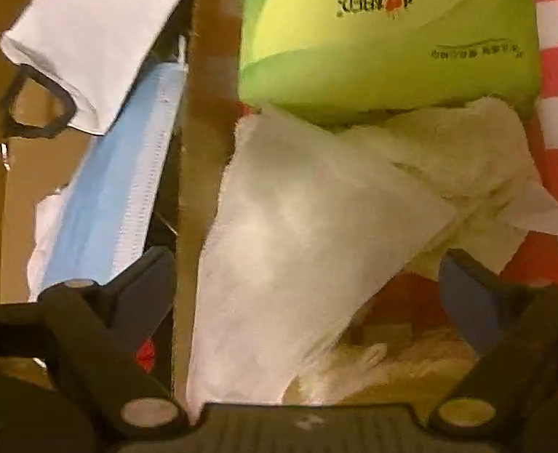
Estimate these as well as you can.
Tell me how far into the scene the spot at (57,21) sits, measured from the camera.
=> 30.5 centimeters.
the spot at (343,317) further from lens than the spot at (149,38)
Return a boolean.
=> false
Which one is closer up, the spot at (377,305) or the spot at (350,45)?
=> Pretty sure it's the spot at (350,45).
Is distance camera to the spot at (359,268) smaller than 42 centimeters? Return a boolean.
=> true
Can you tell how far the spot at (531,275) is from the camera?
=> Close to 25.1 centimeters.
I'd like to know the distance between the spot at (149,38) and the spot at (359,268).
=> That's roughly 16.2 centimeters.
